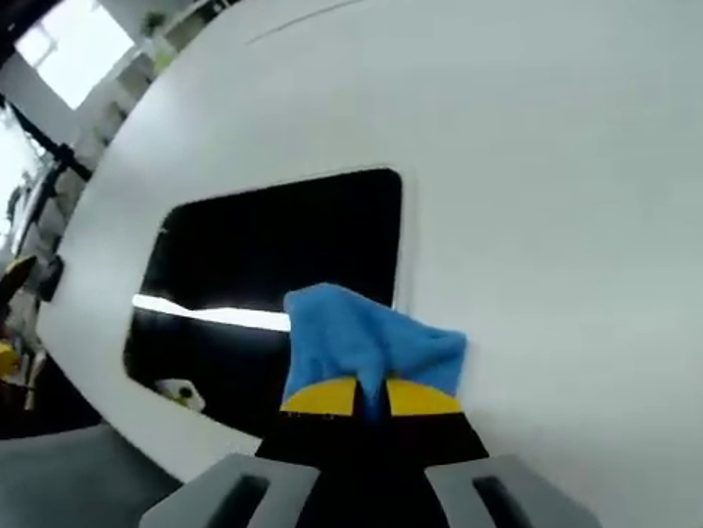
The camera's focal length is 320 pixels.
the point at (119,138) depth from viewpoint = 55.7 cm
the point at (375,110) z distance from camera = 21.2 cm
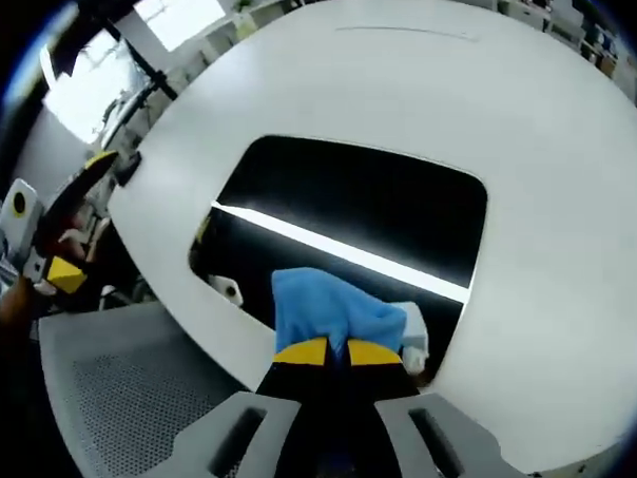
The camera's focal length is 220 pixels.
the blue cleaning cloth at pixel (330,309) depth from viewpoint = 11.1 cm
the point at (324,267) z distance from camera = 14.6 cm
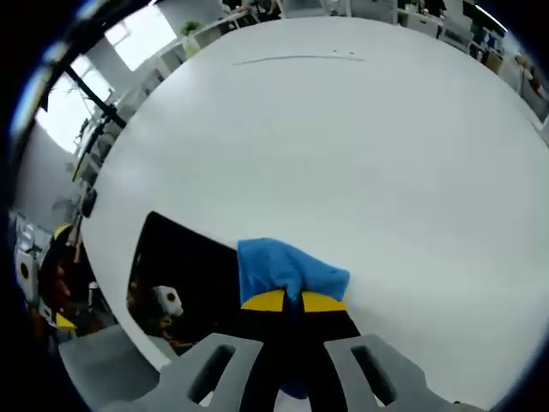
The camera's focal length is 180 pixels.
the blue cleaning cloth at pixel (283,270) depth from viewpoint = 11.1 cm
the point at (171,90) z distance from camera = 37.8 cm
